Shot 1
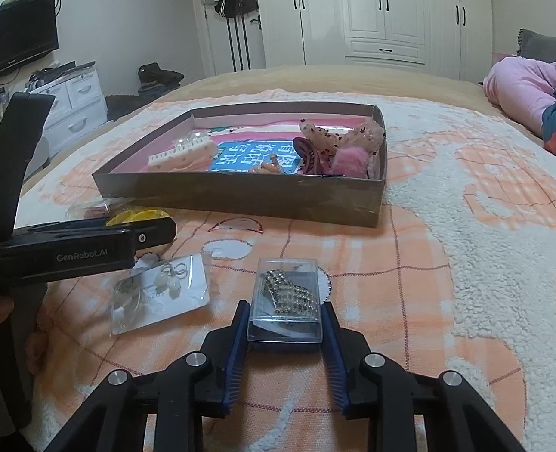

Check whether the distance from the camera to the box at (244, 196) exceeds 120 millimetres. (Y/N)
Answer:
Y
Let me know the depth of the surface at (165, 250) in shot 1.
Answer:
~181 millimetres
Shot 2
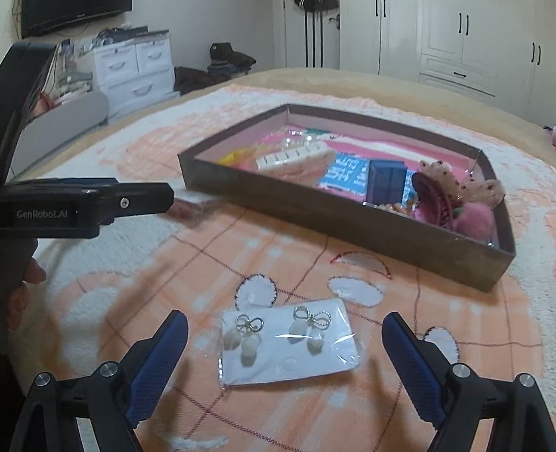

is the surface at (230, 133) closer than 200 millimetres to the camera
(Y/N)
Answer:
N
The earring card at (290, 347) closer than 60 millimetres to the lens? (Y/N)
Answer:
N
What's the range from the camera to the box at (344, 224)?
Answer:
~184 millimetres
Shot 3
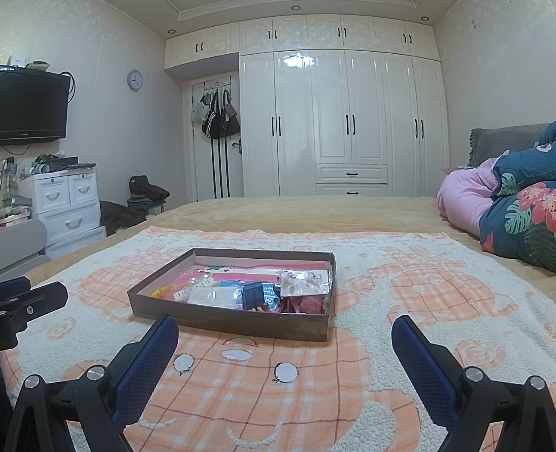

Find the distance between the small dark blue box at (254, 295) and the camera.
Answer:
~355 millimetres
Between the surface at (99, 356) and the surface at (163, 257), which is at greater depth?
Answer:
the surface at (163, 257)
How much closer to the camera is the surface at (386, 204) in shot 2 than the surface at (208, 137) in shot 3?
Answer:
3168 millimetres
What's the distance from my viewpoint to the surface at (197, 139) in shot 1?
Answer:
~256 millimetres
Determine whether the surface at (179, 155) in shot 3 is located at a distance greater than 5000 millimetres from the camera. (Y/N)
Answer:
N
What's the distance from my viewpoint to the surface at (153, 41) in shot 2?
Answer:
~1169 millimetres
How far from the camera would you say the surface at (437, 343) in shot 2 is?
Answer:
~119 millimetres
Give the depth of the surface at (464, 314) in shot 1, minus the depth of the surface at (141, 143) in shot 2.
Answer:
-281 millimetres
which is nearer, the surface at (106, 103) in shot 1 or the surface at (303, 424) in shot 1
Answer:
the surface at (303, 424) in shot 1
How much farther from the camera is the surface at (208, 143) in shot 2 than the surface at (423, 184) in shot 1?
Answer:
62 millimetres
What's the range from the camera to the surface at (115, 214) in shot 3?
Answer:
~1645 millimetres
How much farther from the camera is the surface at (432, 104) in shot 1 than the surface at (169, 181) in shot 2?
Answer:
217 millimetres
